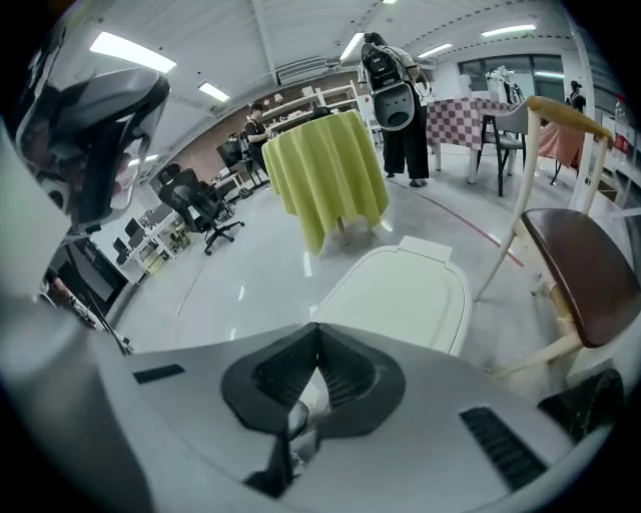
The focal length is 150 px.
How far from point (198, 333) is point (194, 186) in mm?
1507

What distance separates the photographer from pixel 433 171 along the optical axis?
1.389m

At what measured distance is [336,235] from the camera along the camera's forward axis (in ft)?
3.593

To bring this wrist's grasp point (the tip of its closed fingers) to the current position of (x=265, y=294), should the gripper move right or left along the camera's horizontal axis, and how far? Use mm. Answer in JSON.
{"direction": "left", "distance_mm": 331}

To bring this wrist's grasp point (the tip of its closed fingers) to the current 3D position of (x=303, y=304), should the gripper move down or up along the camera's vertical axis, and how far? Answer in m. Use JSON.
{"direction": "down", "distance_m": 0.228}

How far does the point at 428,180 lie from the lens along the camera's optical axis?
4.135 ft

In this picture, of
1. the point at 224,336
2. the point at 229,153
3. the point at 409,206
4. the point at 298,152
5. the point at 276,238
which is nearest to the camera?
the point at 298,152

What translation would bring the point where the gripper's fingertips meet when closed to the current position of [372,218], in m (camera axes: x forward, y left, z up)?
(0.746, -0.315, 0.236)

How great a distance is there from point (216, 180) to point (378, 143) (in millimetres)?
5073

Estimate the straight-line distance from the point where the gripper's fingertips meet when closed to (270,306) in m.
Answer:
0.805

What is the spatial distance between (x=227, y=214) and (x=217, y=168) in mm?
2576

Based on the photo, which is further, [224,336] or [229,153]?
[229,153]

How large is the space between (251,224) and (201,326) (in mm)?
1443

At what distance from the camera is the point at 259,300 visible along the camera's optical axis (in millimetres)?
874

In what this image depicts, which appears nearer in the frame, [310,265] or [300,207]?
[300,207]

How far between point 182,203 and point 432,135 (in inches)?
110.50

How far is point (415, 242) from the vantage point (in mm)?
271

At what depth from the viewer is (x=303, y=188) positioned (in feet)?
2.524

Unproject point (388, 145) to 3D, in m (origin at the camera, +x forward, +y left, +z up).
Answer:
(1.270, -0.689, 1.052)

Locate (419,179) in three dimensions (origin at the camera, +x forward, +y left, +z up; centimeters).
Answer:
(122.1, -95.4, 67.4)

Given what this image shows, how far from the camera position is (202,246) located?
2.179 m

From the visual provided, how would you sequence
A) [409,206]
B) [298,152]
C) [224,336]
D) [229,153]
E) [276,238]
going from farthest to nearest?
[229,153] > [276,238] > [409,206] > [224,336] > [298,152]

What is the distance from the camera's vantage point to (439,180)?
1.197 meters

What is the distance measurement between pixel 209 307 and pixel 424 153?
220.9 cm

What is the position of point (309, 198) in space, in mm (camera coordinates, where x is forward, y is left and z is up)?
(802, 54, 281)

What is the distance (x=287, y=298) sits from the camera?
82.0 cm

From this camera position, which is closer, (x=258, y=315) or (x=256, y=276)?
(x=258, y=315)
